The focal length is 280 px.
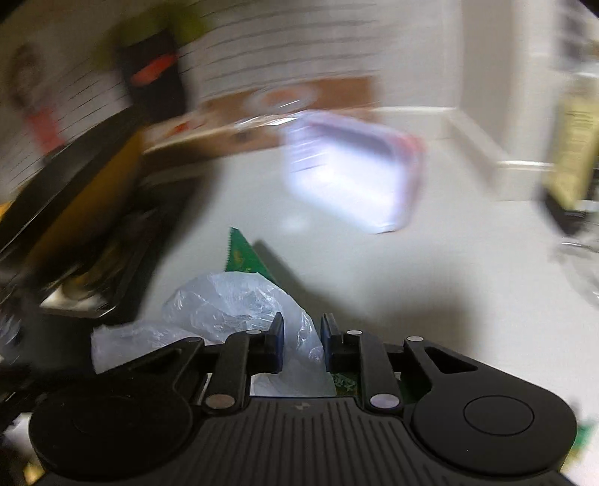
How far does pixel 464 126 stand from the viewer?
36.2 centimetres

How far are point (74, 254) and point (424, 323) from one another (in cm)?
36.4

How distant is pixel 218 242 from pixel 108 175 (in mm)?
150

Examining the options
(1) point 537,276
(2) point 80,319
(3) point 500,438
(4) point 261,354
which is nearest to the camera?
(3) point 500,438

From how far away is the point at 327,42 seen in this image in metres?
0.360

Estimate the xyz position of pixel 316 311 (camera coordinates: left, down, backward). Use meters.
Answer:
(-0.014, 0.049, -0.240)

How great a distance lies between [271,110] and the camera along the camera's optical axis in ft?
1.483

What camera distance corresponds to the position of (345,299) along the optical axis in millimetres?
245

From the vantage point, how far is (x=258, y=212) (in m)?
0.343

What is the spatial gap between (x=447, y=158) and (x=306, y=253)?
28.6 cm

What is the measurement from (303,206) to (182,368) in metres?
0.287

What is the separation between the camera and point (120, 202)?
0.284 m

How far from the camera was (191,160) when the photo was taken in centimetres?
48.5

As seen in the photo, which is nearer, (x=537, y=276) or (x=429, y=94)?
(x=537, y=276)

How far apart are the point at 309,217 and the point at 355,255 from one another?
0.079m

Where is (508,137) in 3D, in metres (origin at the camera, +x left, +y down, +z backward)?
(-0.268, -0.152, -0.263)

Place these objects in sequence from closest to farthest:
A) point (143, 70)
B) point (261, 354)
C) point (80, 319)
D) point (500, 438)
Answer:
1. point (500, 438)
2. point (261, 354)
3. point (80, 319)
4. point (143, 70)

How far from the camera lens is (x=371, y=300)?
0.241 meters

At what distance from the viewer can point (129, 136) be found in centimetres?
25.4

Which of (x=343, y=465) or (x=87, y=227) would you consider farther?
(x=87, y=227)

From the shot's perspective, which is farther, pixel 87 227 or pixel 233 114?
pixel 233 114

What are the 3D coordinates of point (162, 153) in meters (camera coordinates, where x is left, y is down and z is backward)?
(0.276, -0.205, -0.494)

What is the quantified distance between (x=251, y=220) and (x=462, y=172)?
1.014ft
